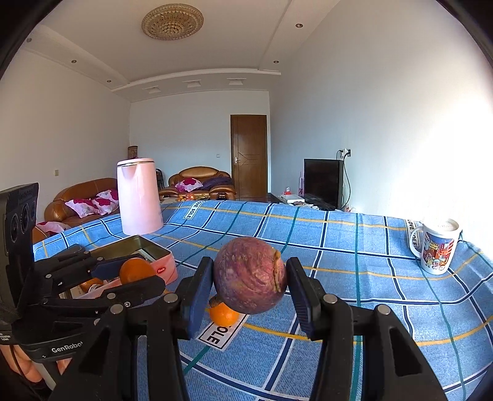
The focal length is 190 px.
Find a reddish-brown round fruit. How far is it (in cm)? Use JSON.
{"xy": [249, 267], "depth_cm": 9.7}
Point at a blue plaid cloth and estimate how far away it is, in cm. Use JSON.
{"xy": [360, 256], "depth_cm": 33.3}
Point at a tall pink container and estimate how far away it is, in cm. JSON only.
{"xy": [136, 174], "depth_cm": 44.3}
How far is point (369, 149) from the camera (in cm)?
125.6
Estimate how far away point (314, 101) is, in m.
2.027
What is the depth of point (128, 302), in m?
0.106
